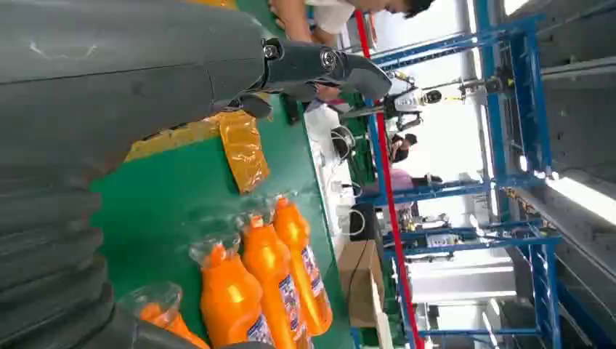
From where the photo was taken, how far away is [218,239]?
0.370 meters

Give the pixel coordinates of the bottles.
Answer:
(269, 276)

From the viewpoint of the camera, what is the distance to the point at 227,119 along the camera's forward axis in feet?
1.564
